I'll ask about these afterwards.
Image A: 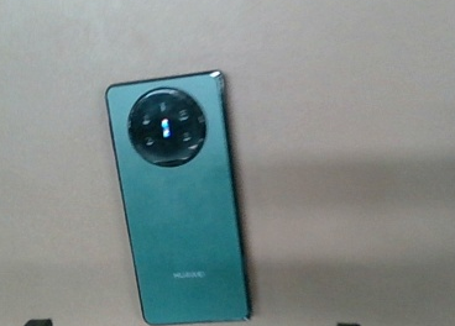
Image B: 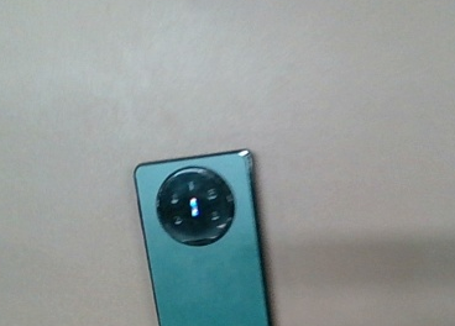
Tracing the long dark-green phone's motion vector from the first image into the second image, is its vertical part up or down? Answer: Down
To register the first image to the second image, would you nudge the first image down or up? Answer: Down
